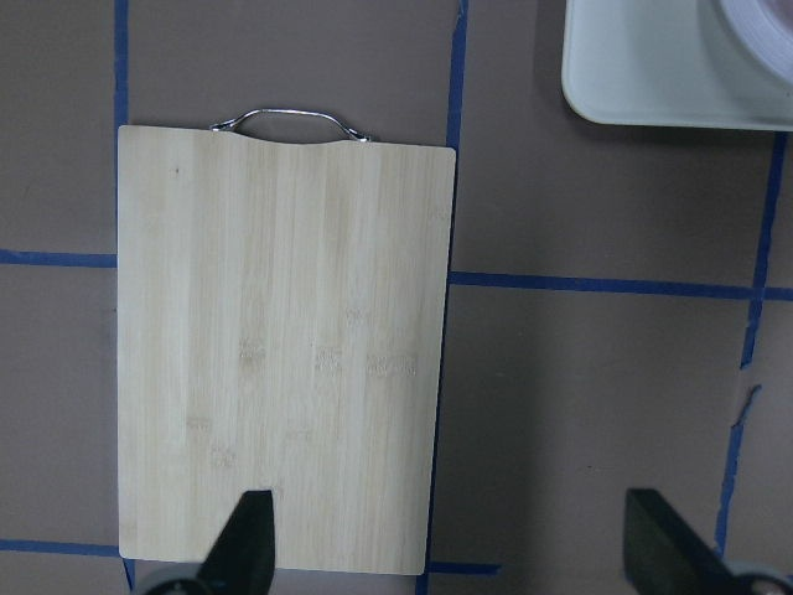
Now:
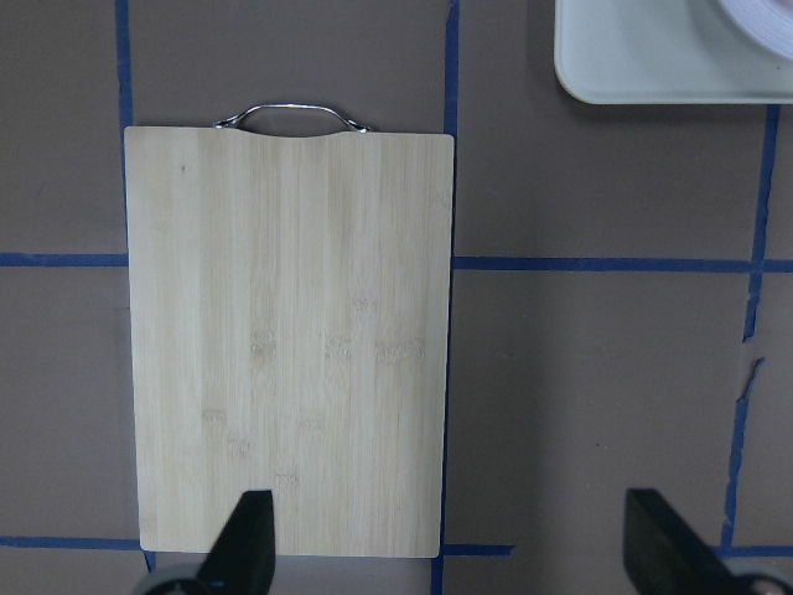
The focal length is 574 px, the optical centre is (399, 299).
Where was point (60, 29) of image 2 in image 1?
[55, 22]
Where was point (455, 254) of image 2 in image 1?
[452, 269]
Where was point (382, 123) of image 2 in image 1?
[383, 133]
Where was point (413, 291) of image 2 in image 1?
[407, 305]
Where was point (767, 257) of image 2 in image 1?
[768, 284]
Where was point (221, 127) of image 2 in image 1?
[218, 129]
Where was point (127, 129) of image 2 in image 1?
[120, 128]
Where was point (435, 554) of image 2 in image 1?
[420, 572]
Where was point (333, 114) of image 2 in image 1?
[334, 122]
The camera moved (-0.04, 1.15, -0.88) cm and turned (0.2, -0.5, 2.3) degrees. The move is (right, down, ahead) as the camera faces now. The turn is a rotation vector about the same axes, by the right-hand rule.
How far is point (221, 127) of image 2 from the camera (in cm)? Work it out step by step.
In image 1: (218, 129)
Lens distortion: small
Corrected for the turn = (218, 129) rotated by (-0.2, 0.5, -2.3) degrees = (217, 139)
Parallax in y = 139 − 127 = 12 px
Pixels from centre = 139 − 299 = -160 px
Depth = (focal length × move down − pixels from centre × move ahead) ÷ parallax = (574 × 1.15 − (-160) × (-0.88)) ÷ 12 = (660.1 − 140.8) ÷ 12 = 519.3 ÷ 12 = 43.3 cm
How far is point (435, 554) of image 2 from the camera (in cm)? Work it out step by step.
In image 1: (420, 572)
Lens distortion: small
Corrected for the turn = (420, 572) rotated by (-0.2, 0.5, -2.3) degrees = (436, 573)
Parallax in y = 573 − 554 = 19 px
Pixels from centre = 573 − 299 = 274 px
Depth = (focal length × move down − pixels from centre × move ahead) ÷ parallax = (574 × 1.15 − 274 × (-0.88)) ÷ 19 = (660.1 − (-241.12)) ÷ 19 = 901.22 ÷ 19 = 47.4 cm
